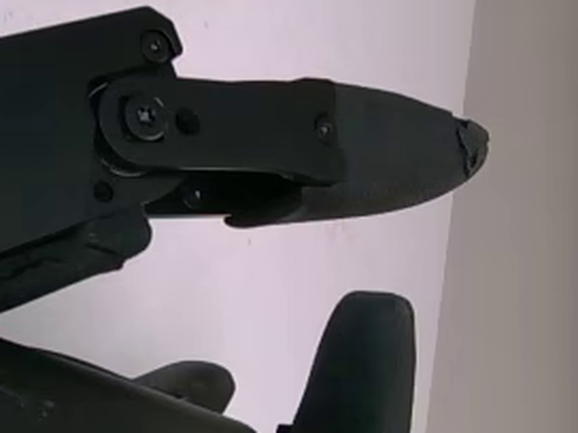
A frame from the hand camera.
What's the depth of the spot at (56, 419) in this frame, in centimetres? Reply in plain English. In camera coordinates, the spot at (56, 419) has a depth of 6.9 cm.
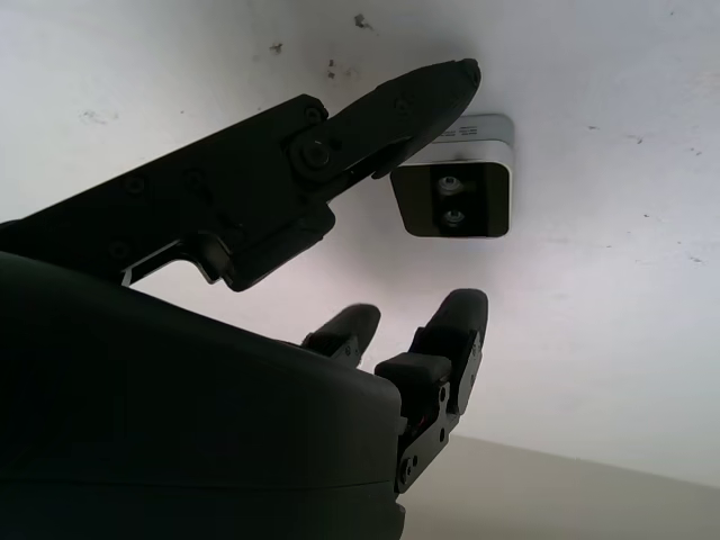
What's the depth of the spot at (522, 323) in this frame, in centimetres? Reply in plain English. In camera coordinates, the spot at (522, 323) has a depth of 25.2 cm.
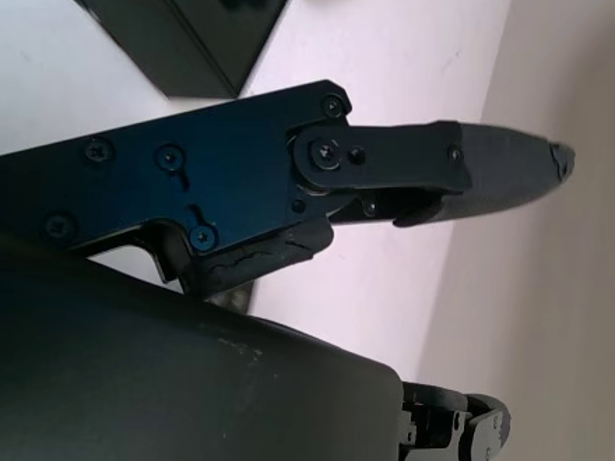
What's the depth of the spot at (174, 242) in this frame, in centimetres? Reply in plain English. In camera coordinates, the spot at (174, 242) has a depth of 8.4 cm.
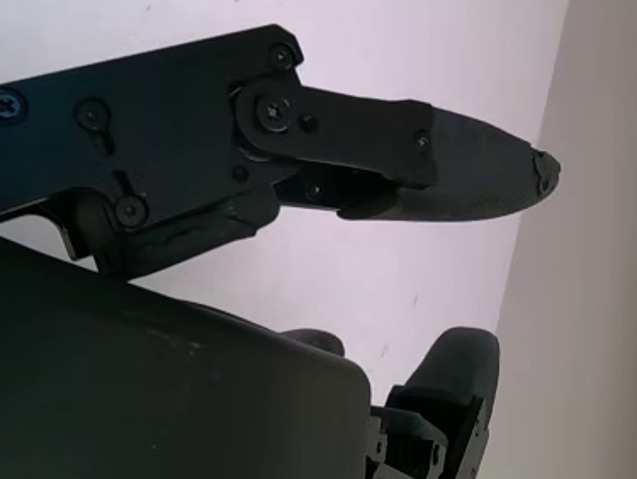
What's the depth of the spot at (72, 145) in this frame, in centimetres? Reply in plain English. In camera coordinates, the spot at (72, 145) has a depth of 7.5 cm.
